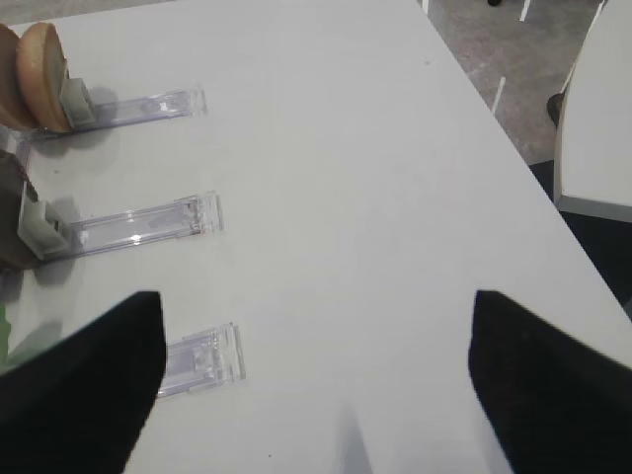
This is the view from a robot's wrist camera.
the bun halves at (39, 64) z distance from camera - 36 cm.
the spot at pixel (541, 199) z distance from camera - 39 cm.
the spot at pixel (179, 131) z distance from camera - 44 cm.
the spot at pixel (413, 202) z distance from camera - 38 cm.
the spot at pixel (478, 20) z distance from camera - 181 cm.
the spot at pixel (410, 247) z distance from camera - 36 cm.
